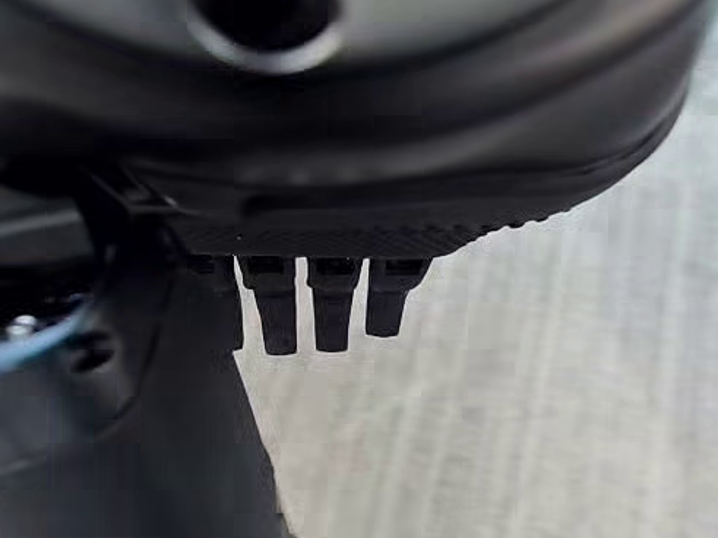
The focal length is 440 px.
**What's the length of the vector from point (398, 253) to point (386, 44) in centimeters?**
4.1 centimetres

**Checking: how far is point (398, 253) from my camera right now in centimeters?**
8.3 centimetres

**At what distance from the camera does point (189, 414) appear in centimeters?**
5.8 centimetres

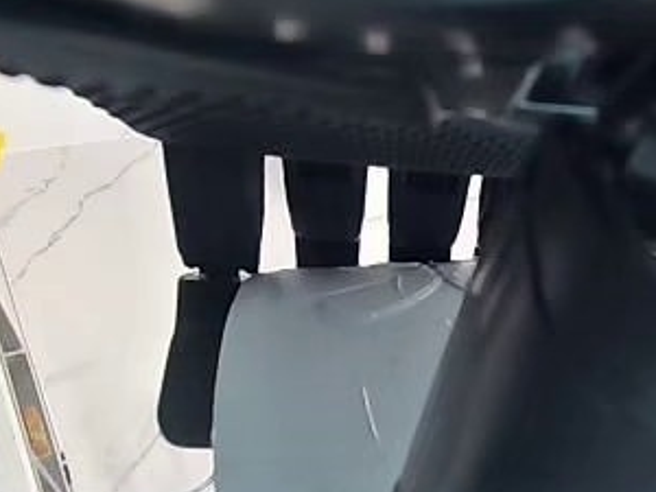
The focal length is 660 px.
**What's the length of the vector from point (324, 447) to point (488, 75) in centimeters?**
6.1 centimetres

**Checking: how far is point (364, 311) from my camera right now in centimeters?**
10.8 centimetres

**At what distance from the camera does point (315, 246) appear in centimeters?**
13.9 centimetres

